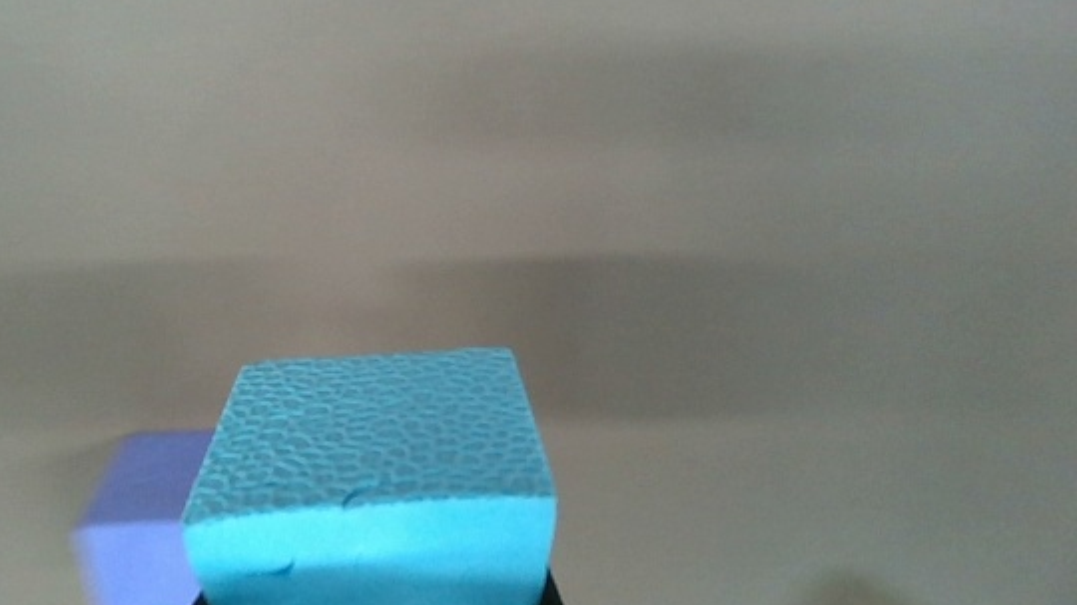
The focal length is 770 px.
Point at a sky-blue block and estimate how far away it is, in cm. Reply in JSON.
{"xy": [369, 516], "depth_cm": 11.8}
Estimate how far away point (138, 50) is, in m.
0.266
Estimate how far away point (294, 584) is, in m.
0.121
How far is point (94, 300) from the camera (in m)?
0.302
